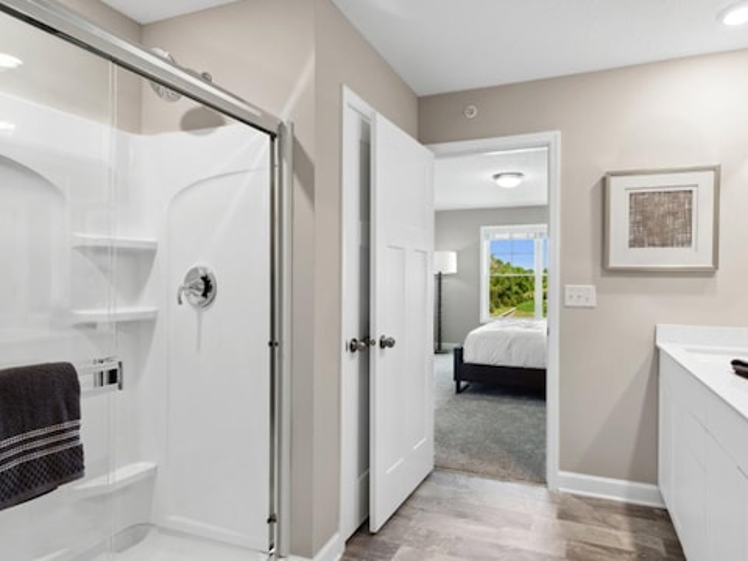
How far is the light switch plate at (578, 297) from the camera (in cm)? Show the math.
Edges: (563, 296), (596, 296)
Actual size ≈ 19.3 cm
Apparent size = 596 − 563 = 33 px
Focal length ≈ 430 px
Distance from the camera = focal length × actual size / apparent size = 430 × 19.3 / 33 = 251.5 cm
